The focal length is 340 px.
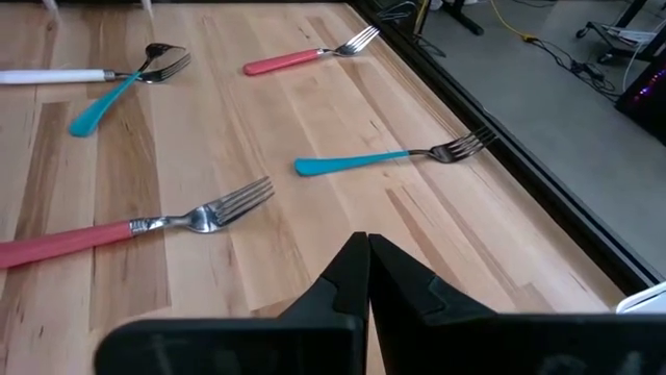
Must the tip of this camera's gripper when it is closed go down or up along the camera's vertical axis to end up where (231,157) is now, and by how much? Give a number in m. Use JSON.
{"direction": "up", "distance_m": 0.045}

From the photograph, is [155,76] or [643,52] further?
[643,52]

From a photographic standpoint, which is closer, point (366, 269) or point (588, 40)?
point (366, 269)

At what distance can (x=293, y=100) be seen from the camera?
0.367 m

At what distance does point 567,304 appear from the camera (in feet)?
0.818

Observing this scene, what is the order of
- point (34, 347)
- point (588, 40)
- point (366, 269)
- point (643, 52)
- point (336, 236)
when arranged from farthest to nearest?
1. point (588, 40)
2. point (643, 52)
3. point (336, 236)
4. point (34, 347)
5. point (366, 269)

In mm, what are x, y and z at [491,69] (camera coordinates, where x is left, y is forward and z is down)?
(-1146, 2511, -892)

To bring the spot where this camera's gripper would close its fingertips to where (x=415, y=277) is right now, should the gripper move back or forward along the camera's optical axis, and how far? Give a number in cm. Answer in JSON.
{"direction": "back", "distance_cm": 3.6}

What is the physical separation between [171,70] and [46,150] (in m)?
0.149

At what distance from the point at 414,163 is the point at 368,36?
235mm

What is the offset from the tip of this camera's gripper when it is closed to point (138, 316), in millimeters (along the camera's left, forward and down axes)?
(130, 91, 58)

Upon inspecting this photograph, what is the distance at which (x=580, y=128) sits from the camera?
7.047ft

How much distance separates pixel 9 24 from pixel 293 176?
1.259 ft

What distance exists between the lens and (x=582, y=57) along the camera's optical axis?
115.01 inches

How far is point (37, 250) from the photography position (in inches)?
8.25

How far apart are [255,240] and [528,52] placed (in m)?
3.285

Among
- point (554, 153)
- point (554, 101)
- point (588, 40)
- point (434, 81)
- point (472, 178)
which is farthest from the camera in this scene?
point (588, 40)

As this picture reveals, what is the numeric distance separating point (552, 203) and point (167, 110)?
0.373m

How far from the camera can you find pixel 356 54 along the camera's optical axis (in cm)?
45.6

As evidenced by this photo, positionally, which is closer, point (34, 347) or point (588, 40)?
point (34, 347)

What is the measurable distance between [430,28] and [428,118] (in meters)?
2.830

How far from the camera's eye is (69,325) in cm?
19.1

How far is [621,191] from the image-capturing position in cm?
178.3

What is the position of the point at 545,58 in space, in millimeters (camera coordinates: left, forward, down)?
(-1734, 2796, -1084)

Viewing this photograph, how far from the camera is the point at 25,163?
0.849 feet

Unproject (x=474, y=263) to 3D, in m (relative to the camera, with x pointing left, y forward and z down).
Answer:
(-0.106, 0.262, 0.058)

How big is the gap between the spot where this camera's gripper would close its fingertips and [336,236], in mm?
152
